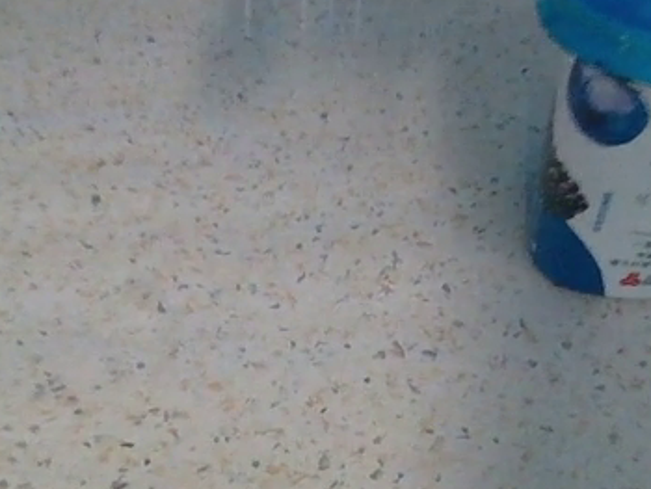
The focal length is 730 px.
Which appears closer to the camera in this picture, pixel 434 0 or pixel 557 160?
pixel 557 160

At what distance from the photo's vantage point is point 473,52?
1.064 feet

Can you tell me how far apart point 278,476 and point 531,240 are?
112mm

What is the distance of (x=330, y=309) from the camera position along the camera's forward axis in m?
0.226

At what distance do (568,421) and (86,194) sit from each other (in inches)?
7.00

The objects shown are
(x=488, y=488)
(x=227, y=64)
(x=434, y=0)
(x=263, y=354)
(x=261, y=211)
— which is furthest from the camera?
(x=434, y=0)

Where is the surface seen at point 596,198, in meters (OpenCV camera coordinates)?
(0.073, -0.013, 0.197)

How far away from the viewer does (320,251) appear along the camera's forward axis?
9.54 inches

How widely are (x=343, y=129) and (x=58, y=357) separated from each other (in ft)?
0.454

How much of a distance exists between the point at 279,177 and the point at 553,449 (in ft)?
0.434

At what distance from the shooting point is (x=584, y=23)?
0.517 ft

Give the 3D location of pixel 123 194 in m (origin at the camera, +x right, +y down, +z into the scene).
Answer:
(-0.073, -0.018, 0.260)

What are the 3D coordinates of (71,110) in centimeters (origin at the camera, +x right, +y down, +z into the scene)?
(-10.4, -5.5, 29.3)

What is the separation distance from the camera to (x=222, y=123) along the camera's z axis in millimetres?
289

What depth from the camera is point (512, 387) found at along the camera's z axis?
0.683 ft

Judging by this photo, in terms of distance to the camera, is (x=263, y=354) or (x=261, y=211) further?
(x=261, y=211)

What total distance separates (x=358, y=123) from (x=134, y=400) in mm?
142

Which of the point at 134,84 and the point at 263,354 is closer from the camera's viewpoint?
the point at 263,354

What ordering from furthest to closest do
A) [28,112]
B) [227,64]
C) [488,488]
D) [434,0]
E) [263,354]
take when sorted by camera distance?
[434,0]
[227,64]
[28,112]
[263,354]
[488,488]

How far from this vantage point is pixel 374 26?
13.32 inches

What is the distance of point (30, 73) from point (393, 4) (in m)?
0.171

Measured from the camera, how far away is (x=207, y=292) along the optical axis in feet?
0.754

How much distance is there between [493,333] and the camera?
0.724 ft
